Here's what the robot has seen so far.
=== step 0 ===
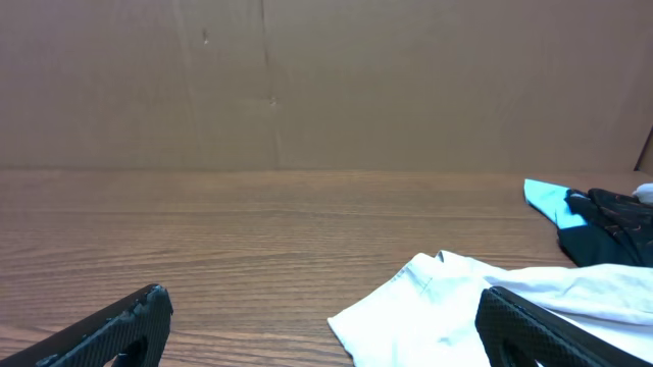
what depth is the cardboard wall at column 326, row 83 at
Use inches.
The distance between the lens and the cardboard wall at column 326, row 83 is 22.3 inches.
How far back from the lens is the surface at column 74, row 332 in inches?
In camera coordinates, the surface at column 74, row 332 has a depth of 2.5 inches.
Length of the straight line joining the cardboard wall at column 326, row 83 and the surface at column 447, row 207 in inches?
Measured point to point, the cardboard wall at column 326, row 83 and the surface at column 447, row 207 are 11.2 inches apart.
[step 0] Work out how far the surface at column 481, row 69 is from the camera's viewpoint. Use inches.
The surface at column 481, row 69 appears at a camera distance of 21.3 inches.
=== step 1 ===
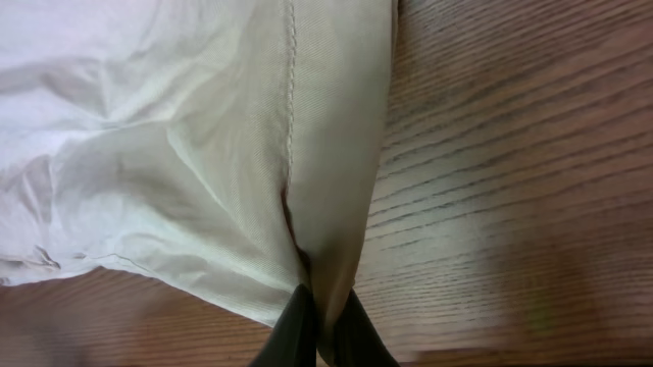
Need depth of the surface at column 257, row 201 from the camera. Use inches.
Relative to the camera, the surface at column 257, row 201 sits at a depth of 8.7 inches.
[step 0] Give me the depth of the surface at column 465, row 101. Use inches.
From the lens, the surface at column 465, row 101 is about 22.2 inches away.
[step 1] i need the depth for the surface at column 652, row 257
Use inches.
The surface at column 652, row 257 lies at roughly 7.2 inches from the camera.
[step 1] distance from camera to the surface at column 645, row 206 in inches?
Relative to the camera, the surface at column 645, row 206 sits at a depth of 6.8 inches.
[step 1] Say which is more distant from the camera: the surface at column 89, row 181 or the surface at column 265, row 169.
Between the surface at column 265, row 169 and the surface at column 89, row 181, the one that lies farther from the camera is the surface at column 89, row 181.
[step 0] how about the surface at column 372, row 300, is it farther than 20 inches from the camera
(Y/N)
N
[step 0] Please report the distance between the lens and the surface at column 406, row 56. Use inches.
Relative to the camera, the surface at column 406, row 56 sits at a depth of 21.2 inches.
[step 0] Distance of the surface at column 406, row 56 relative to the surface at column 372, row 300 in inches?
The real-world distance between the surface at column 372, row 300 and the surface at column 406, row 56 is approximately 15.5 inches.
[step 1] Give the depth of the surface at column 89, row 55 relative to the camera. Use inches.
The distance from the camera to the surface at column 89, row 55 comes out to 8.9 inches.
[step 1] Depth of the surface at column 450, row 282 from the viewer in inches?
Seen from the camera, the surface at column 450, row 282 lies at a depth of 8.7 inches.
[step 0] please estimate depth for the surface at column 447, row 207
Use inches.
The surface at column 447, row 207 lies at roughly 19.7 inches from the camera.
